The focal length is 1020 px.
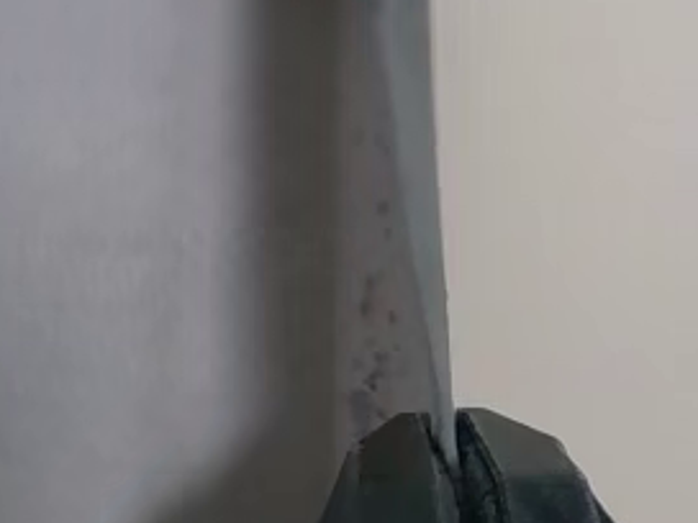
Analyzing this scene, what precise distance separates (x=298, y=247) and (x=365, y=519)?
5.2 cm

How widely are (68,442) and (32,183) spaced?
1.32 inches

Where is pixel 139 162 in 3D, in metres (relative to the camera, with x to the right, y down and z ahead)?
(-0.025, -0.012, 0.123)

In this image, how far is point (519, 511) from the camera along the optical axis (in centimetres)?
7.0

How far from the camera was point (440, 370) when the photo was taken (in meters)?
0.09

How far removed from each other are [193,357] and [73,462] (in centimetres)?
1.8

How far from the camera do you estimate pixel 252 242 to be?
0.12 meters

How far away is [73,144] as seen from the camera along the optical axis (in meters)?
0.12

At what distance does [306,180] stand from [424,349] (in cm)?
3.4

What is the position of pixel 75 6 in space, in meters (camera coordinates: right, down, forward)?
(-0.035, -0.033, 0.133)

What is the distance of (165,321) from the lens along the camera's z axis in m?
0.11

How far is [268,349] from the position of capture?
0.11m

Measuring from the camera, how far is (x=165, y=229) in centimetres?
11.9

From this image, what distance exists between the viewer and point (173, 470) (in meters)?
0.10

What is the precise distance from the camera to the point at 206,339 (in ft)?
0.37

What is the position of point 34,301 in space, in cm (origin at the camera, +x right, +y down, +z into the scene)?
(-3.4, 0.4, 11.1)
